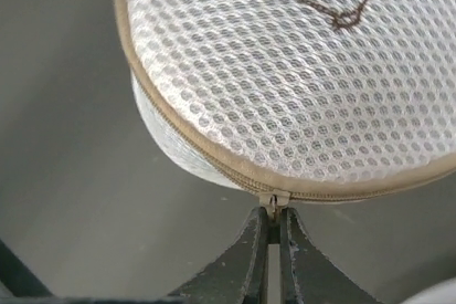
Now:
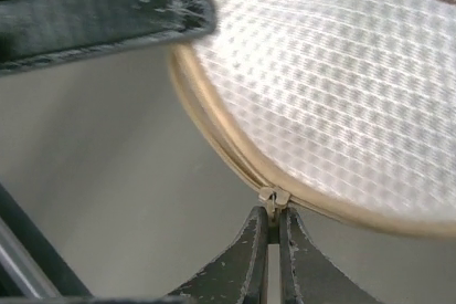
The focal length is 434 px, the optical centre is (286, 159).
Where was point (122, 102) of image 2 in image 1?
[78, 102]
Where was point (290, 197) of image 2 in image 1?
moved
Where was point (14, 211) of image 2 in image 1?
out of view
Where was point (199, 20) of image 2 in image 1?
moved
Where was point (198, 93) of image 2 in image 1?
moved
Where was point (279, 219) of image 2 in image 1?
on the gripper
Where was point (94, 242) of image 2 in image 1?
[51, 240]
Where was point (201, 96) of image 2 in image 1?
moved
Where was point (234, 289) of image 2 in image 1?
on the gripper
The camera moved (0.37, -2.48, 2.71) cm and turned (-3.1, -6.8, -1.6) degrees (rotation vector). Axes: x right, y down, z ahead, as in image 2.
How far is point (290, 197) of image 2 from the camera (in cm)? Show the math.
In image 1: it moved, so can't triangulate
Depth ≈ 13.5 cm
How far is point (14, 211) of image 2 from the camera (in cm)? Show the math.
In image 1: out of view, so can't triangulate
Depth ≈ 37.6 cm
